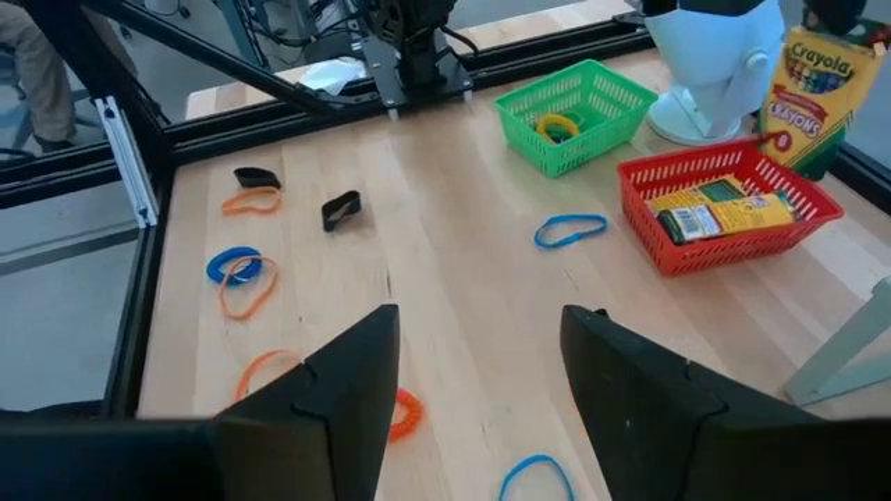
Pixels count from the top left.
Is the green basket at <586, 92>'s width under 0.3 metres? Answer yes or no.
yes

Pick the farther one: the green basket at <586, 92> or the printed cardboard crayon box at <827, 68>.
It's the green basket.

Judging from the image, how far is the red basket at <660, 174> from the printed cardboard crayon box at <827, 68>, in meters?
About 0.148 metres apart.

